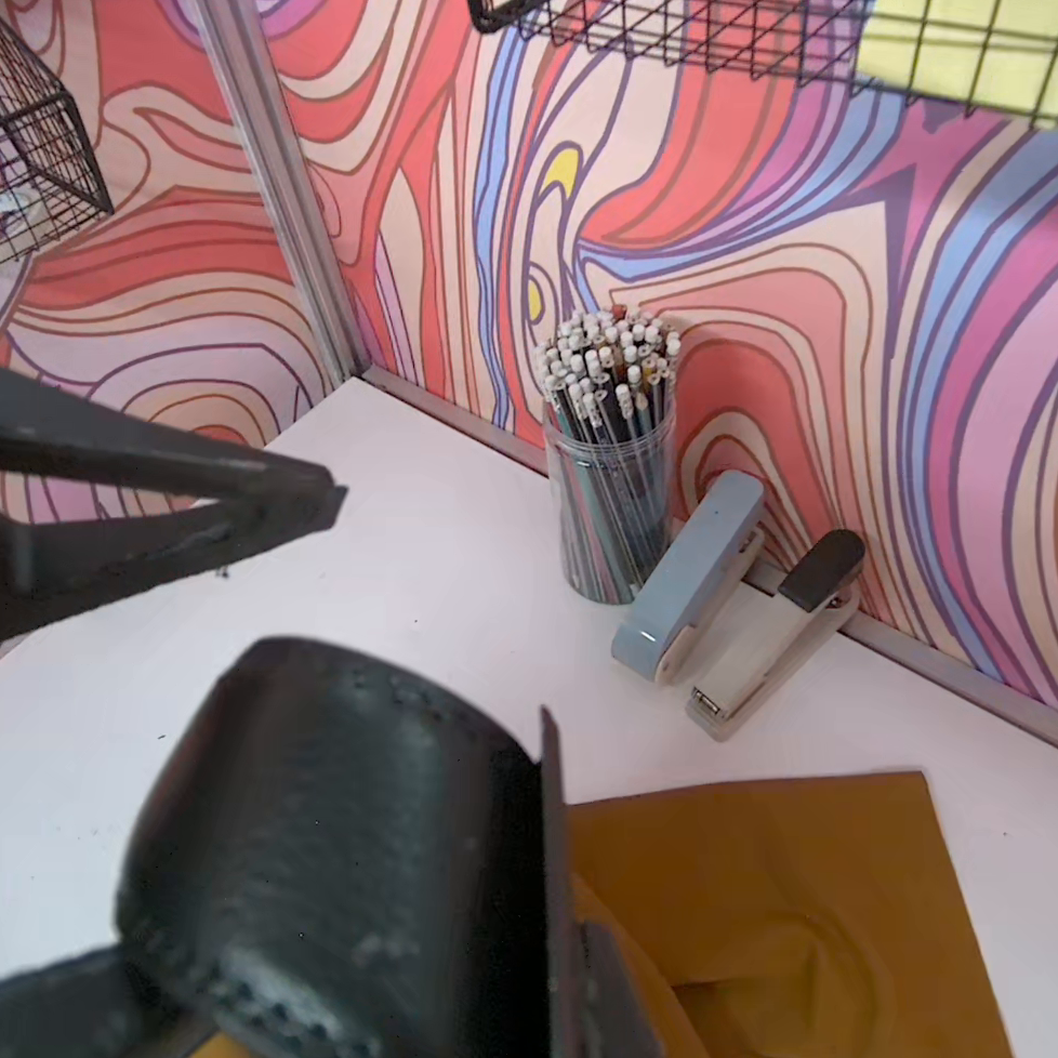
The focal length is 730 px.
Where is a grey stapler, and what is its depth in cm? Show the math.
Position in the image: (705, 563)
Endpoints: (633, 669), (760, 482)
Span in pixels = √((760 - 633)² + (669 - 482)²) = 226 px
Real span ≈ 15.2 cm
Distance = focal length · real span / span in pixels = 730 · 15.2 / 226 = 49.1 cm
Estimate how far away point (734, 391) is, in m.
0.498
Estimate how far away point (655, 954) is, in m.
0.402
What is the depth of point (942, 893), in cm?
40.0
